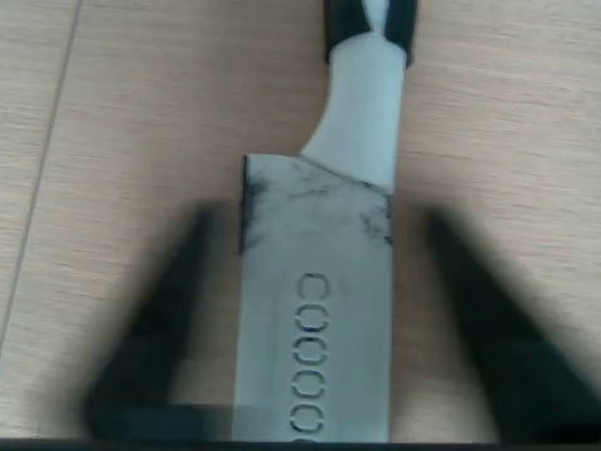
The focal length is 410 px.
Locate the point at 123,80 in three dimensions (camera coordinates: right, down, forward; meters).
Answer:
(-0.059, -0.048, 0.135)

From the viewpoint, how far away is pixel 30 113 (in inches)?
5.21

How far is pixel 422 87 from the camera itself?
14.1cm

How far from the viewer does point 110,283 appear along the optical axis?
0.130 metres

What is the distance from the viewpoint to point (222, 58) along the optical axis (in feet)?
0.452

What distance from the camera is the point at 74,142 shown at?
0.132m

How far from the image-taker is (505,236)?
13.8 cm

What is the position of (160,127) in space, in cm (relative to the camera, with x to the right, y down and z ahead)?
(-4.6, -3.2, 13.4)

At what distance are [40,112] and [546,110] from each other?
0.171m

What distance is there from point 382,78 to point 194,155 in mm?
63

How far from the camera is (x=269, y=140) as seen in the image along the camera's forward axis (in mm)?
135

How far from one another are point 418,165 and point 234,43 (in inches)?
2.95

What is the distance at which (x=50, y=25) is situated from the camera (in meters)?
0.136

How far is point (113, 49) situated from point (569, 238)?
0.544 feet

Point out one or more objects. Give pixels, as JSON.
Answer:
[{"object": "blade", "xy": [317, 288]}]
